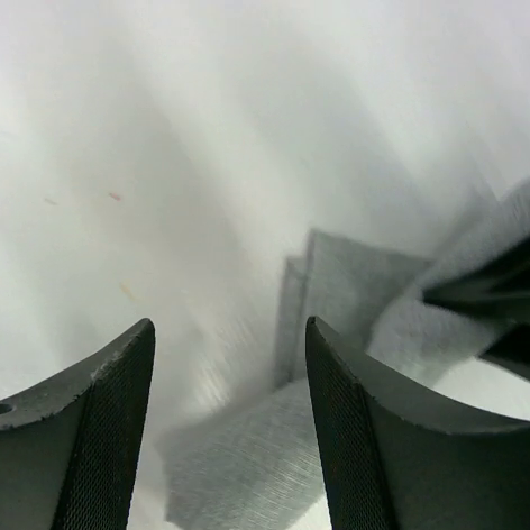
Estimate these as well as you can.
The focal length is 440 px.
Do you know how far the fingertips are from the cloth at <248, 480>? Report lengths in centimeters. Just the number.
9.1
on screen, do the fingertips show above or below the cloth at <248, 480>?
above
